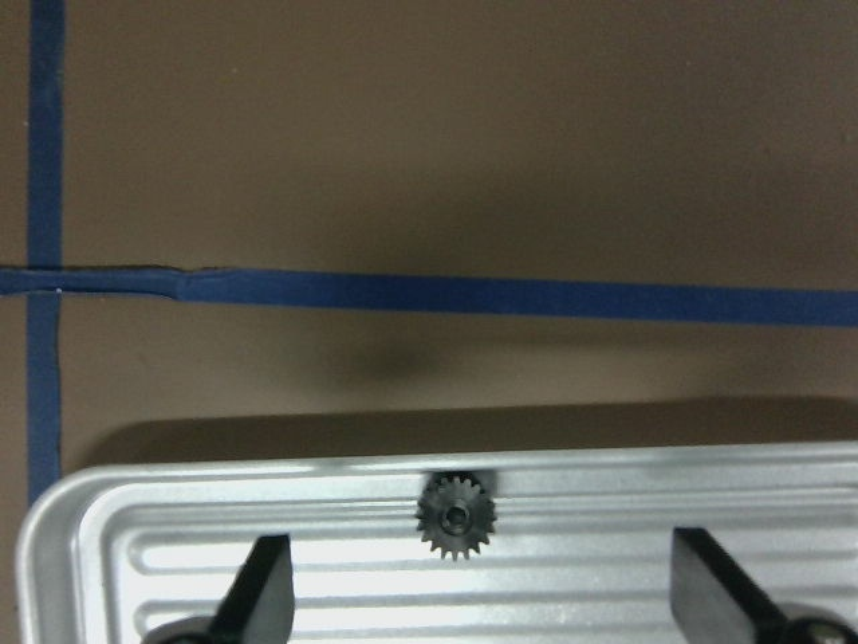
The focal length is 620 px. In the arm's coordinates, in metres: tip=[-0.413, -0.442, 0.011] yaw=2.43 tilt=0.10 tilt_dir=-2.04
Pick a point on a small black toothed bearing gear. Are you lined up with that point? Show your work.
Small black toothed bearing gear: pixel (457, 517)
Spot straight below the gripper: (477, 544)
Gap right in the picture ~ -0.006 m
Gap up in the picture ~ 0.007 m
Picture right, in the arm's axes = (cos(yaw), sin(yaw)) = (cos(2.43), sin(2.43)) = (-0.757, 0.653)
Picture up, in the arm's axes = (-sin(yaw), cos(yaw)) = (-0.653, -0.757)
Move = gap right * picture right + gap up * picture up = -0.006 * (-0.757, 0.653) + 0.007 * (-0.653, -0.757) = (0.000, -0.009) m
New position = tip + move = (-0.413, -0.442) + (0.000, -0.009) = (-0.413, -0.451) m
Length of the move = sqrt(0.000**2 + (-0.009)**2) = 0.009 m
Lined up (within 0.02 m)? 0.009 < 0.02, so yes
